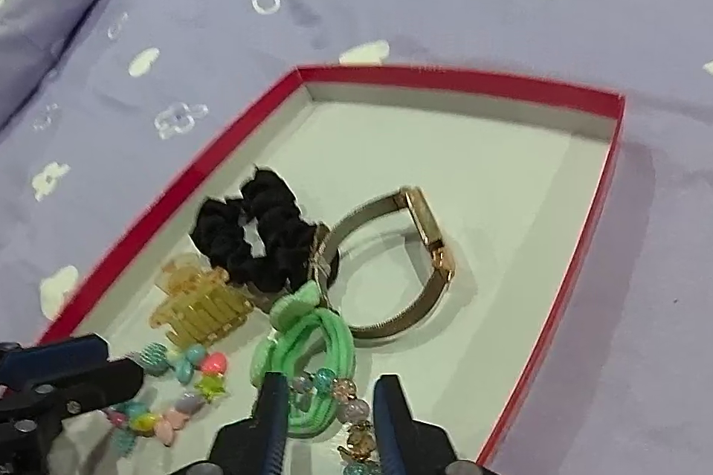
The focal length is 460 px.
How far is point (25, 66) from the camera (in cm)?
48.2
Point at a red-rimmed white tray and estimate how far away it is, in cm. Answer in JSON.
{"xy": [512, 159], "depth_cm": 20.2}
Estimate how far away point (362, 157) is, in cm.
24.2
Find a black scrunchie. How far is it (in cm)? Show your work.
Position in the image: (268, 203)
Endpoints: (215, 267), (299, 212)
Span in pixels = √((299 − 215)² + (267 − 212)²) = 100 px
Actual span ≈ 4.7 cm
Depth = focal length × actual span / span in pixels = 460 × 4.7 / 100 = 21.6 cm
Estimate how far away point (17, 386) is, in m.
0.17
